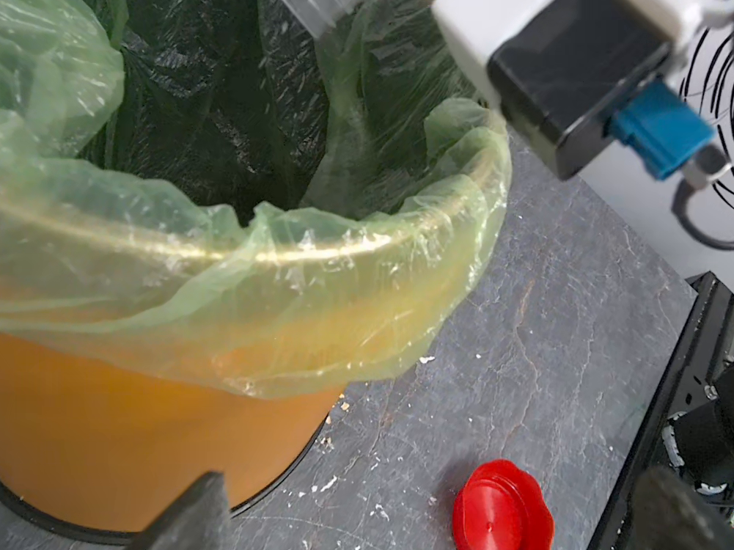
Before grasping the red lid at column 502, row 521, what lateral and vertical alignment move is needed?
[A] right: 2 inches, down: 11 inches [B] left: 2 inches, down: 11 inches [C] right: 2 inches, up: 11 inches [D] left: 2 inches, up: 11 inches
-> A
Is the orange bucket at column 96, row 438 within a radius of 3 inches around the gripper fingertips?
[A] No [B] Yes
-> A
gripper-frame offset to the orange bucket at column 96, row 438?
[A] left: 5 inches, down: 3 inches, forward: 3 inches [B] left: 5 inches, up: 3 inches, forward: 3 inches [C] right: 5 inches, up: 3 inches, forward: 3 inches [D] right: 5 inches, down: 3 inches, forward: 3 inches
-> A
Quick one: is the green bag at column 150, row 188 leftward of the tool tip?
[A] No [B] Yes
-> B
